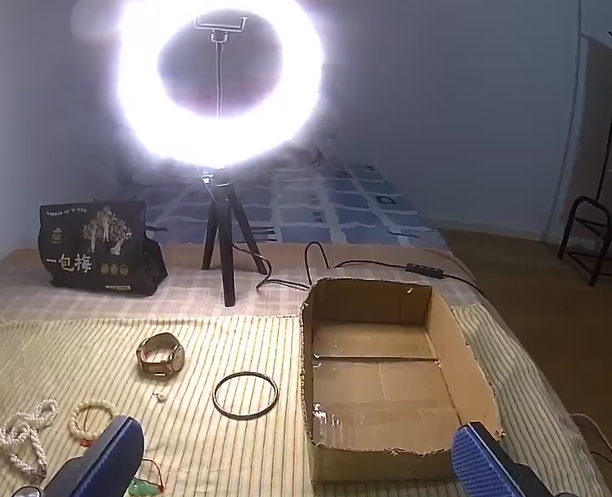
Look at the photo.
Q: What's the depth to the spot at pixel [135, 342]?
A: 44.2cm.
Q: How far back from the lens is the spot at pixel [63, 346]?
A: 41.5cm.
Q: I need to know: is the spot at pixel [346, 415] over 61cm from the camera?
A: No.
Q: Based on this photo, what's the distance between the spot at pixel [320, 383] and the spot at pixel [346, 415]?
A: 5.3cm.
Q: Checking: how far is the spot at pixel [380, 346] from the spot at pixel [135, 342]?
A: 31.7cm.
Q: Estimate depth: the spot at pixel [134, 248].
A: 53.1cm.
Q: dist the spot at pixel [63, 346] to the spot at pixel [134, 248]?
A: 18.5cm.
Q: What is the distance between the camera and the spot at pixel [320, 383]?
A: 38.5cm.
